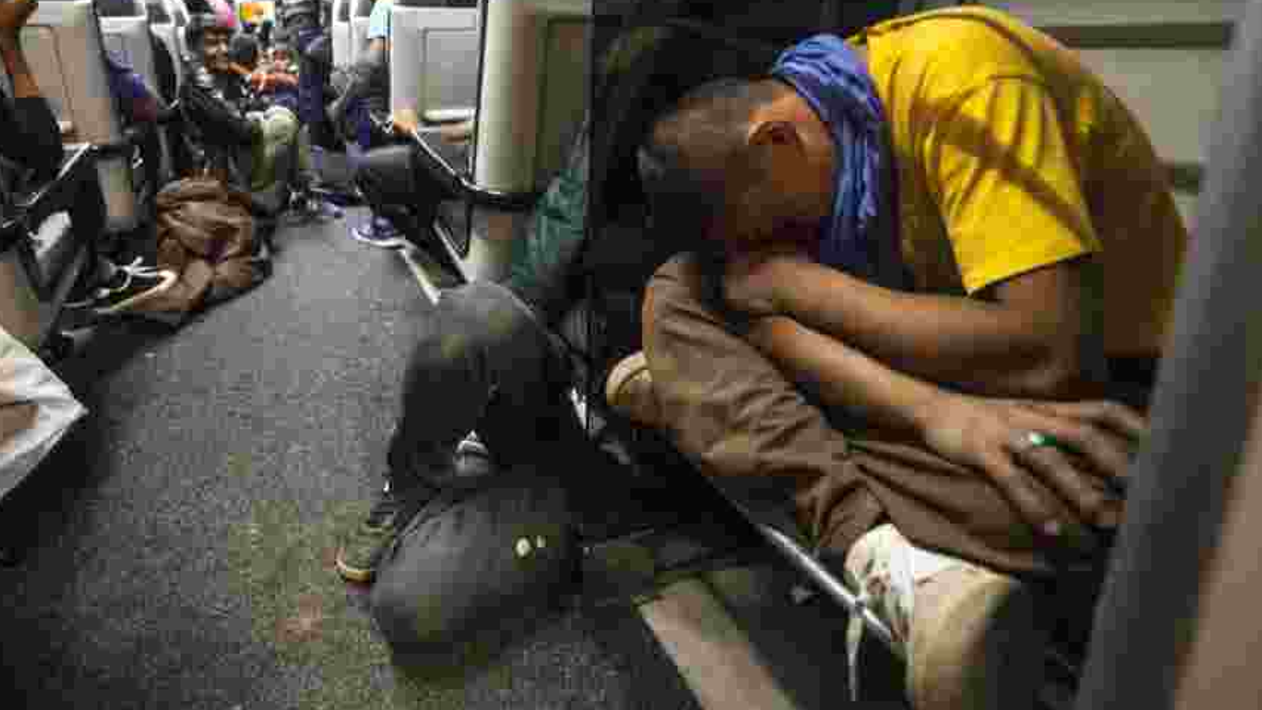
Which lies at a shorter distance from the camera: the person sitting on floor at (484, 370) or the man leaning on seat at (400, 163)?

The closer one is the person sitting on floor.

What's the as-the-crow-flies distance from the person sitting on floor at (484, 370) to the boy sitting in seat at (25, 111) in meters?

Somewhere around 1.20 meters.

How far is the person's sneaker at (952, 636) from me, looking through this camera in meters?

Its depth is about 0.73 meters.

